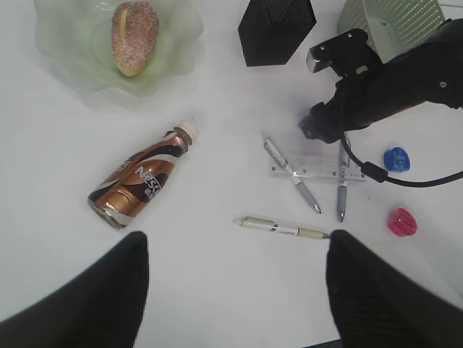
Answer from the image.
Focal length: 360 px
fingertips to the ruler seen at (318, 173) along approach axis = 40.5 cm
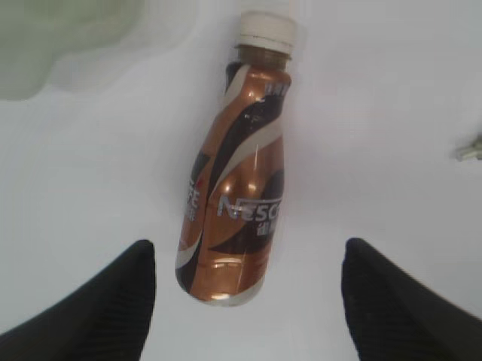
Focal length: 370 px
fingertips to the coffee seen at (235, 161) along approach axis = 8.6 cm
